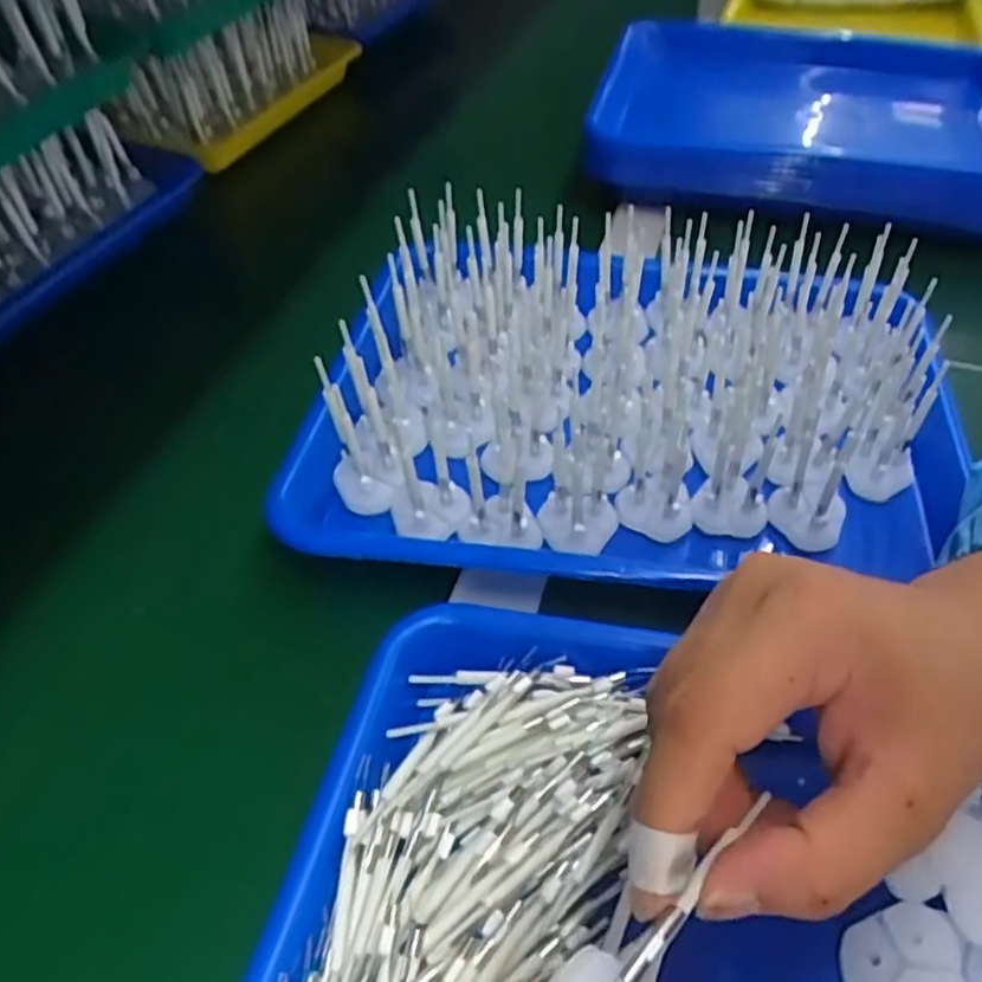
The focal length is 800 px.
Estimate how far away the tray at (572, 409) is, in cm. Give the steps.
Edge pixels: (315, 369), (958, 427)
True size ≈ 34.3 cm
Size in the image = √((958 − 315)² + (427 − 369)²) = 646 px
Distance = focal length × true size ÷ size in the image = 800 × 34.3 ÷ 646 = 42.5 cm
